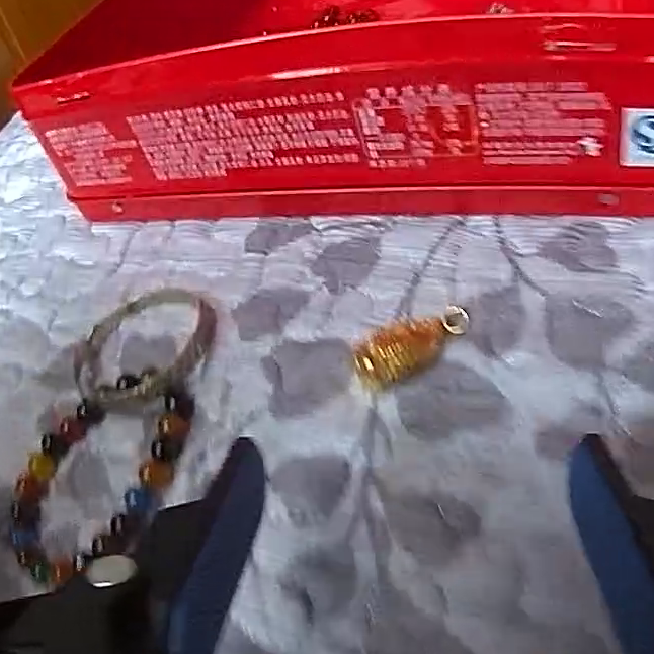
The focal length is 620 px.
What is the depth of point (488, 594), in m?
0.12
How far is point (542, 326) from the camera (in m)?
0.16
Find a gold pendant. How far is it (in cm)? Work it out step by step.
Position in the image: (402, 356)
Opposite edges: (355, 372), (467, 316)
Apparent size = sqrt((467 - 355)^2 + (372 - 316)^2) = 125 px
Physical size ≈ 3.4 cm
Distance = focal length * physical size / apparent size = 620 * 3.4 / 125 = 16.9 cm
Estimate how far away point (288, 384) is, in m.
0.17
